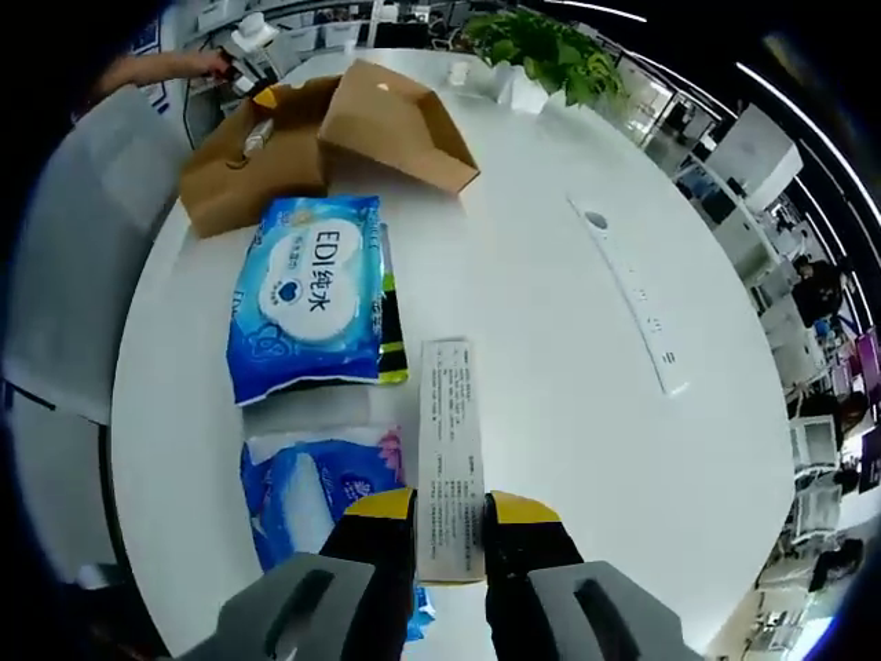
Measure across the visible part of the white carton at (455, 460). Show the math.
Real span ~ 2.5 cm
Opposite edges: (419, 460), (481, 460)
Span in pixels = 481 - 419 = 62 px
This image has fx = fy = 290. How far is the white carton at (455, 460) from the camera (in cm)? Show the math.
Depth = focal length * real span / span in pixels = 290 * 2.5 / 62 = 11.7 cm
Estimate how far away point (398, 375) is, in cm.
20.0
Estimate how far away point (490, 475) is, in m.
0.188
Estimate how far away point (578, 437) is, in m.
0.212
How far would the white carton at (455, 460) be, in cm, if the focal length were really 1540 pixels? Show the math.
Depth = focal length * real span / span in pixels = 1540 * 2.5 / 62 = 62.1 cm
